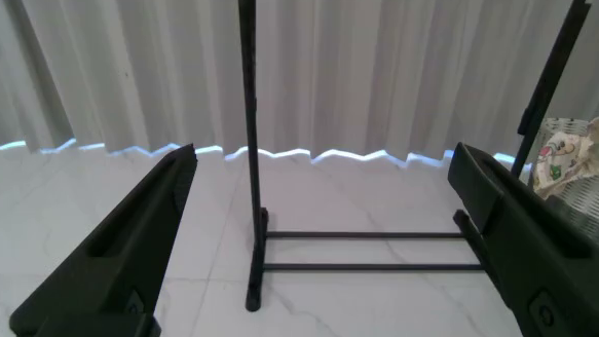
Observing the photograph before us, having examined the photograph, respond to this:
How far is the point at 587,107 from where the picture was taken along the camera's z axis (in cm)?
151.1

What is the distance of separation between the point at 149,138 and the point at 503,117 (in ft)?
5.539

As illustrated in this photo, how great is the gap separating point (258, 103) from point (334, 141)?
0.412 m

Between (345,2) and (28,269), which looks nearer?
(28,269)

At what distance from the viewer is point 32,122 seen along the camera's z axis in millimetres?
1495

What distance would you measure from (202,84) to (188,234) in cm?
71.8

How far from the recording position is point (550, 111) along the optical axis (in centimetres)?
151.0

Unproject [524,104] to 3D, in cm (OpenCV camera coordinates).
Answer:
(102.4, -29.3, 150.4)

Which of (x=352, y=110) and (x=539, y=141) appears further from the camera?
(x=352, y=110)

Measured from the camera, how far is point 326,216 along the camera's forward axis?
122.2 centimetres

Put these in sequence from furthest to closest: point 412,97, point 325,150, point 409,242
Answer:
point 325,150, point 412,97, point 409,242

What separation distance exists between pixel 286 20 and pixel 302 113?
414 mm

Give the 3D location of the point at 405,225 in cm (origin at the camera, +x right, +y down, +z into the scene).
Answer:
(38.1, 20.5, 119.9)

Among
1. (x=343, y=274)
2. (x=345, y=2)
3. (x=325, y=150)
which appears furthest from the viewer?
(x=325, y=150)

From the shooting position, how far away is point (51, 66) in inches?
55.56

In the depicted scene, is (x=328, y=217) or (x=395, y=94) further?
(x=395, y=94)

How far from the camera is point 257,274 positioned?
92.9 cm

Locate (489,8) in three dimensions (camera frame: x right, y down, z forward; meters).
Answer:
(0.757, -0.637, 1.308)

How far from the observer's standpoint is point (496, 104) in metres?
1.517

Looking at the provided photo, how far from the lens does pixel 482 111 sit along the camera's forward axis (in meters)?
1.542

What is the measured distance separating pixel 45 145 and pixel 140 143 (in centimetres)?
42.3

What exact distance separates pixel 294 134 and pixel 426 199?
0.670 meters

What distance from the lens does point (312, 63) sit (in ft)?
4.677
